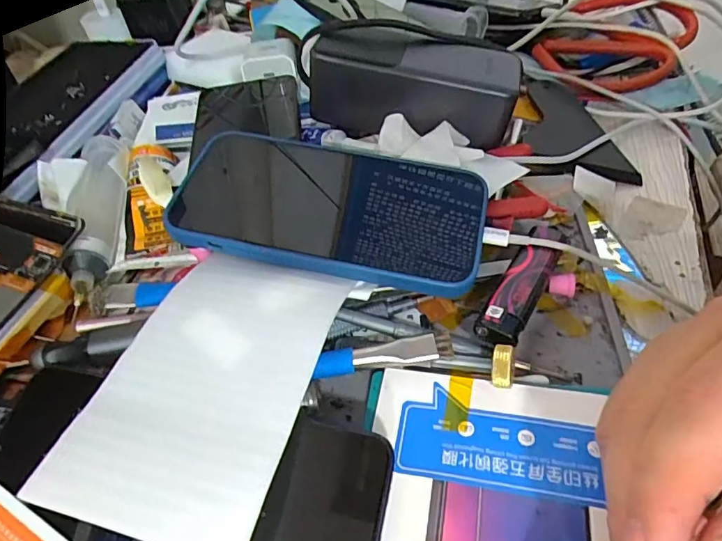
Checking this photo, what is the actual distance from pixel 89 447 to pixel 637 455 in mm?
184

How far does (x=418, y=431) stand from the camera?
0.204m

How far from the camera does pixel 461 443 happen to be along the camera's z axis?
0.197 meters

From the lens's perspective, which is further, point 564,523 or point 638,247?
point 638,247

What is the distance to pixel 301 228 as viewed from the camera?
0.319 m

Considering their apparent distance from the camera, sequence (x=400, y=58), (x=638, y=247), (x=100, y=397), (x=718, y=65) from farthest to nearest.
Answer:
1. (x=718, y=65)
2. (x=400, y=58)
3. (x=638, y=247)
4. (x=100, y=397)

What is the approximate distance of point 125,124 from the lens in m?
0.359

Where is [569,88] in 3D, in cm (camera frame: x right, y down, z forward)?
(15.7, -13.7, 36.3)

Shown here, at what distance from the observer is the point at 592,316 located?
0.781 ft

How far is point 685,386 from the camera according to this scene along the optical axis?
0.133m

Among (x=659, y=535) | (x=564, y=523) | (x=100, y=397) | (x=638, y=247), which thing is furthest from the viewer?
(x=638, y=247)

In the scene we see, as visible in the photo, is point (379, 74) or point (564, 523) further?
point (379, 74)

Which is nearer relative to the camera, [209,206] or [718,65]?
[209,206]

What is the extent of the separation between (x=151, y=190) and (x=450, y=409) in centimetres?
22.0

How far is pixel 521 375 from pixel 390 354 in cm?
6.1

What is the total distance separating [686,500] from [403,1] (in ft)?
1.428

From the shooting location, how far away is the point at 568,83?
0.365 meters

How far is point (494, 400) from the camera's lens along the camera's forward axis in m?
0.208

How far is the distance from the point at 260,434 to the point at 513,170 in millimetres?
203

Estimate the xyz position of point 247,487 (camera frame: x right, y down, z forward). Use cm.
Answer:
(-3.9, 7.4, 16.6)

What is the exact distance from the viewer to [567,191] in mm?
294

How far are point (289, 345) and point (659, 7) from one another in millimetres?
411

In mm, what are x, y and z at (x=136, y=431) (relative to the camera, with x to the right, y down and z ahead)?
(-85, 61, 185)
